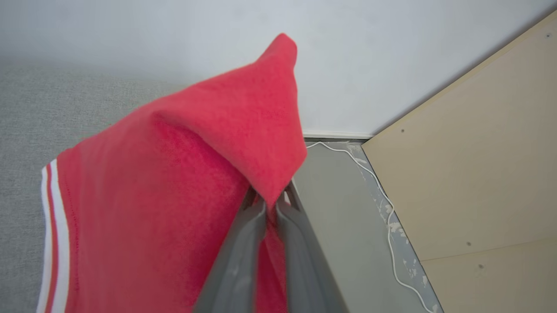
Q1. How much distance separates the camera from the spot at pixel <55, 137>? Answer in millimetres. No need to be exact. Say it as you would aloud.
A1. one hundred ninety-nine millimetres

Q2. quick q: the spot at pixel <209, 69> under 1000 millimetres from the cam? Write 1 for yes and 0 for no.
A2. 1

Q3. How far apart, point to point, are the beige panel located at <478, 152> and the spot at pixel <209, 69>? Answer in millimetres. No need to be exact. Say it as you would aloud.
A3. seven hundred sixty-one millimetres

